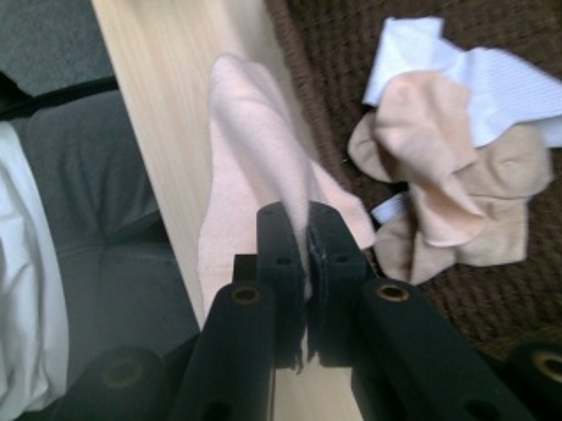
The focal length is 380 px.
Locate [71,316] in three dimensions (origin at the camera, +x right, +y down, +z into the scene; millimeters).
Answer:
(-247, 125, 434)

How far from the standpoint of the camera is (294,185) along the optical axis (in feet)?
0.403

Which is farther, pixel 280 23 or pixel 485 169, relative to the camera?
pixel 485 169

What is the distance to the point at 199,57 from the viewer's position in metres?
0.365

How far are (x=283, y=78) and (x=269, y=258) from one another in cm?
30.9

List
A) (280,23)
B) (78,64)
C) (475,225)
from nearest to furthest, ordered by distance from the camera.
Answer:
(280,23) < (475,225) < (78,64)

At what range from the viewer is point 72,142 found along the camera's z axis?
0.442 m

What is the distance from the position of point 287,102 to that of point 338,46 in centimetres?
6.8

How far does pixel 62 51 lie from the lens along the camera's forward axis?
1074 mm

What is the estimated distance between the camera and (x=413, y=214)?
323 mm

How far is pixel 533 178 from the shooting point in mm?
306

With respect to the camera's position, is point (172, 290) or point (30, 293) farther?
point (172, 290)

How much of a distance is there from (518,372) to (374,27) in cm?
35.2

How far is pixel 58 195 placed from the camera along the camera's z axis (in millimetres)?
438

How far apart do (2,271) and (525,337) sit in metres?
0.503

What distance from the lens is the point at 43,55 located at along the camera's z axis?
107.8 cm

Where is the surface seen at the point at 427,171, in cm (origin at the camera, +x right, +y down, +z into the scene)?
(10.7, -2.9, 28.6)
